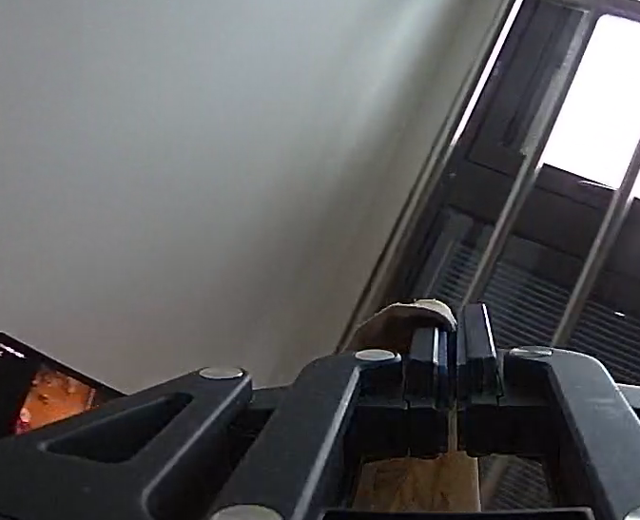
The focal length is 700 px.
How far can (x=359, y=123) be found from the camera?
1.064 m

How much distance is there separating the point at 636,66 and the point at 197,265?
666 millimetres

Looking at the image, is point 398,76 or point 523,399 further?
point 398,76

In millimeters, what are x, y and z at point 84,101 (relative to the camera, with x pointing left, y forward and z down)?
(253, 710, -157)

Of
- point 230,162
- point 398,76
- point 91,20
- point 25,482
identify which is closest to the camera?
point 25,482

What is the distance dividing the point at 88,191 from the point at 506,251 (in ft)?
1.887

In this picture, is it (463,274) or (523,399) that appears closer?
(523,399)

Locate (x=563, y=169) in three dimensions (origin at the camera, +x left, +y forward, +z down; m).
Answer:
(-0.343, 0.957, -0.125)

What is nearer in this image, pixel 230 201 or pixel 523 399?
pixel 523 399

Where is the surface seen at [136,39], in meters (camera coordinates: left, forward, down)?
(0.204, 0.724, -0.229)

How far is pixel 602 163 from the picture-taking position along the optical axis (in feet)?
3.017

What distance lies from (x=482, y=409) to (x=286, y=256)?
3.156 feet

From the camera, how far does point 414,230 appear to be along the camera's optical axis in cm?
107.6

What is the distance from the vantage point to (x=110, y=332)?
33.73 inches

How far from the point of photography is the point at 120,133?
761mm

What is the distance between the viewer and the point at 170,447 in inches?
3.02

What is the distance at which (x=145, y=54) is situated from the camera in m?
0.744

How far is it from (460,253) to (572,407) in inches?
38.78

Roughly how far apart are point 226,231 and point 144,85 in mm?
253

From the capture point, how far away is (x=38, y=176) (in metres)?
0.704

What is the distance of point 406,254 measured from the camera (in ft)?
3.551

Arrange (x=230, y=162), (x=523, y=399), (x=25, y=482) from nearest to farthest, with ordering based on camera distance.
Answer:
(x=25, y=482) < (x=523, y=399) < (x=230, y=162)

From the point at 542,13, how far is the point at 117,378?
2.655 feet
